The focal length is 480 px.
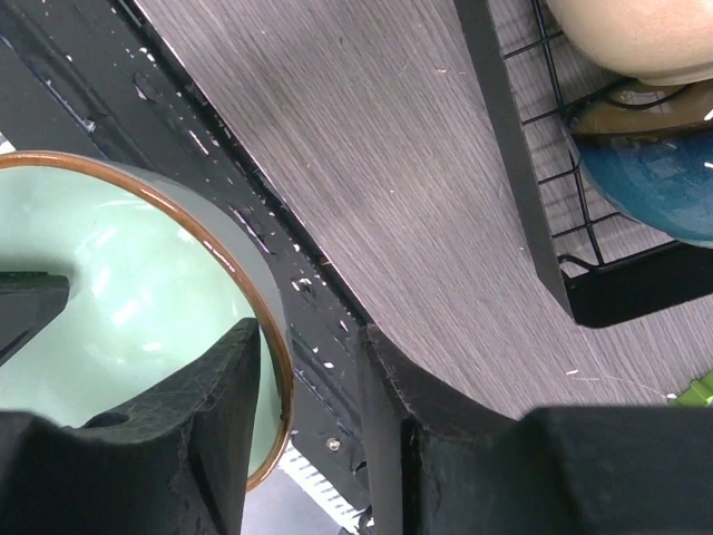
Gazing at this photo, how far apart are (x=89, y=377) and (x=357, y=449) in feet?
0.838

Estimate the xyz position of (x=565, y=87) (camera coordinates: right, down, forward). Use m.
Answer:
(0.114, -0.099, 0.276)

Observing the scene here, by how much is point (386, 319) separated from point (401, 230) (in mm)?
66

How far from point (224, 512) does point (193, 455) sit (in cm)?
3.0

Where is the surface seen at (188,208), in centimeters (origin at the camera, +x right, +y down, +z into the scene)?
(-4.3, -1.5, 12.1)

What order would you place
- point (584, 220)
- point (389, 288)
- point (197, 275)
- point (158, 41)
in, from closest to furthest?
1. point (197, 275)
2. point (158, 41)
3. point (584, 220)
4. point (389, 288)

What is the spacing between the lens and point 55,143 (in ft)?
0.887

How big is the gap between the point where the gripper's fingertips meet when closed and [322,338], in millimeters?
195

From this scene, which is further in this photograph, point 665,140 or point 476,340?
point 476,340

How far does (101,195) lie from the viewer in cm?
14.8

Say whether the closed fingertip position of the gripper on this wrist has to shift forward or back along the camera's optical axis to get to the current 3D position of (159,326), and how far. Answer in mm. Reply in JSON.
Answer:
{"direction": "forward", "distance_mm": 28}

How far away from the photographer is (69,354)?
0.563ft

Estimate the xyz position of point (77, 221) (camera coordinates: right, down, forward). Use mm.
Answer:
(-94, -16, 155)

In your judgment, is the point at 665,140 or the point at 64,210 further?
the point at 665,140

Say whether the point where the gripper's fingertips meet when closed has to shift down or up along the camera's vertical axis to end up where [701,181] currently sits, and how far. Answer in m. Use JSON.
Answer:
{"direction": "up", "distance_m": 0.051}

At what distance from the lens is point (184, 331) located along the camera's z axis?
0.577ft

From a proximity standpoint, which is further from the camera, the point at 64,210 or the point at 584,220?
the point at 584,220

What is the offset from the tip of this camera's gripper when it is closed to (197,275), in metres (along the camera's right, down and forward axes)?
(-0.041, -0.017, 0.020)

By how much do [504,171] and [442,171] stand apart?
3.7 cm

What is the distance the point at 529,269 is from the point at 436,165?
9.6 cm

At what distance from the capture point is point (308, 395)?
35.9 cm

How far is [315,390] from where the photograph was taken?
0.359m

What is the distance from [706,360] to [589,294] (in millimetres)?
147

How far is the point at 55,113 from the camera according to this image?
0.864ft

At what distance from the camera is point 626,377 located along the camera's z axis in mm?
366

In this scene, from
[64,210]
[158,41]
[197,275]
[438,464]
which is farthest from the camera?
[158,41]

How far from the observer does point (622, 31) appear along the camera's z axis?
181 millimetres
